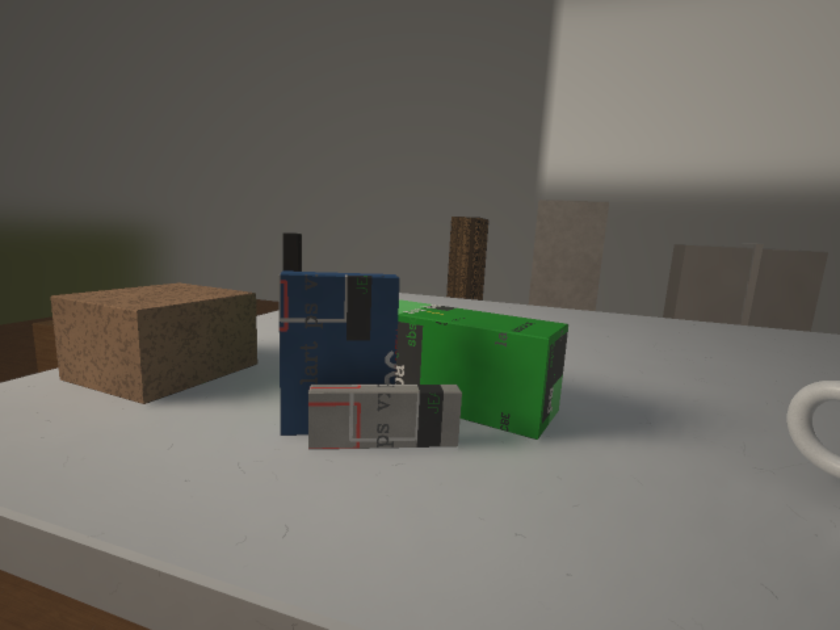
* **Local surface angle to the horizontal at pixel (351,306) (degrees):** 90
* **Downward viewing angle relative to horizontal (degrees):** 11
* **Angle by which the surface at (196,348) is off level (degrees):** 90
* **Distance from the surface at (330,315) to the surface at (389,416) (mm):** 63
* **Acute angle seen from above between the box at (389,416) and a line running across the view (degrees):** 8
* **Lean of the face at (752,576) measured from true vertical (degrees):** 90
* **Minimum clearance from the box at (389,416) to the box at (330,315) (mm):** 6
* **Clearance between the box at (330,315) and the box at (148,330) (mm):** 94
